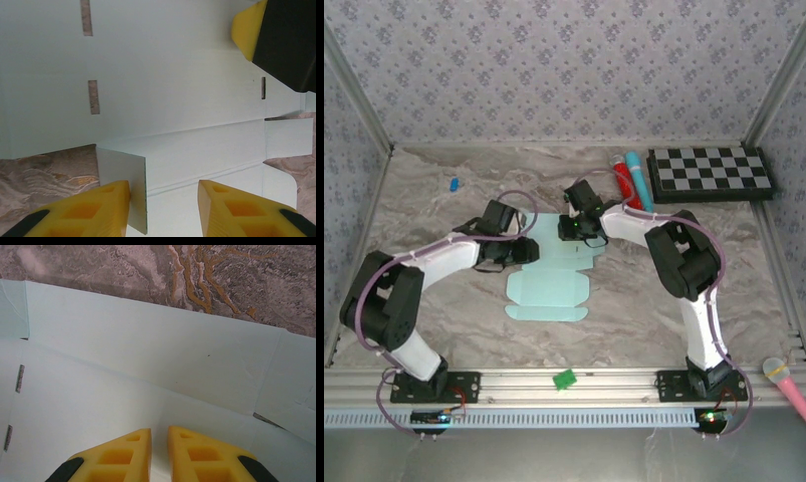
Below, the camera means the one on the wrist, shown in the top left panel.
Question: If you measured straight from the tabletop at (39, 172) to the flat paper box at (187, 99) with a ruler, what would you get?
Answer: The distance is about 10.5 centimeters.

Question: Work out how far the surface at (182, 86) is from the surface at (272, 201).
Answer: Somewhere around 9.3 centimeters.

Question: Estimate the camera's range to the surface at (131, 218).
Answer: About 9.6 centimeters from the camera.

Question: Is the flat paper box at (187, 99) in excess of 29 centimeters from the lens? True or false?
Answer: False

